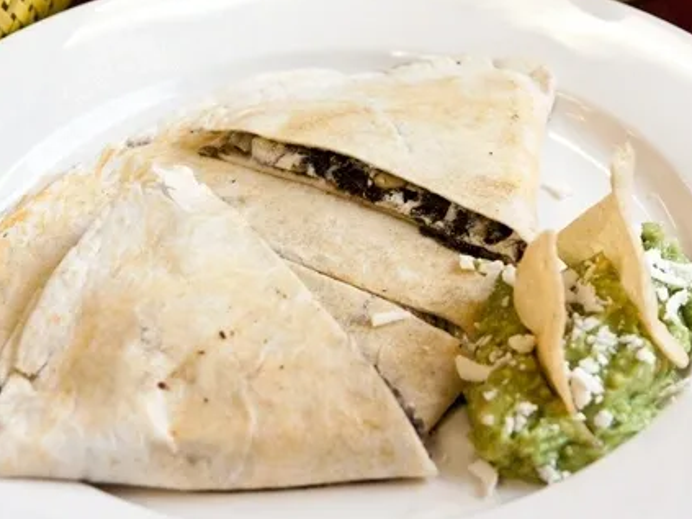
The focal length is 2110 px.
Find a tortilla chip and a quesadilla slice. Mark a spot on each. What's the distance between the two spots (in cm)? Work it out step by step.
Tortilla chip: at (620, 252), depth: about 64.7 cm
Quesadilla slice: at (185, 365), depth: about 64.1 cm
Gap across the image: about 13.7 cm
Depth gap = 64.7 - 64.1 = 0.6 cm
Distance = sqrt(gap across the image^2 + depth gap^2) = sqrt(13.7^2 + 0.6^2) = 13.7 cm
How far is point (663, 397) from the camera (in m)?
0.641
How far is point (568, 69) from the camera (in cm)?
78.1
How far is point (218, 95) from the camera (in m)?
0.778
